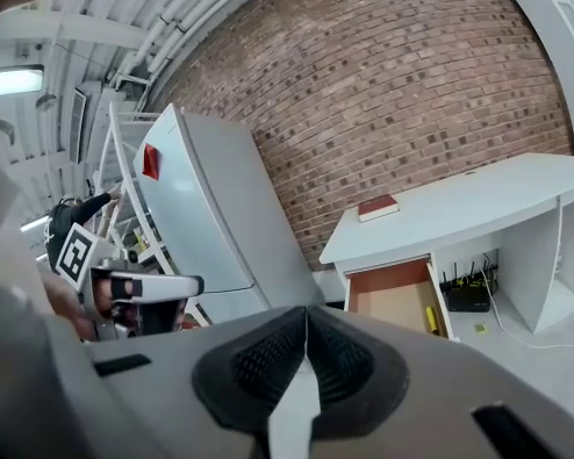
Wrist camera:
i need the depth for the spot at (452,223)
A) 359 mm B) 174 mm C) 516 mm D) 250 mm
A
the depth at the spot at (413,255)?
A) 460 mm B) 242 mm
A
checking depth order, the spot at (288,277) or the screwdriver at (430,318) nearer the camera?
A) the spot at (288,277) B) the screwdriver at (430,318)
B
Work out how far the screwdriver at (430,318) is from the spot at (151,252).
A) 624 mm B) 1340 mm C) 2878 mm
B
Distance from the spot at (413,255) to the spot at (242,90)?
A) 1433 mm B) 2072 mm C) 2997 mm D) 991 mm
A
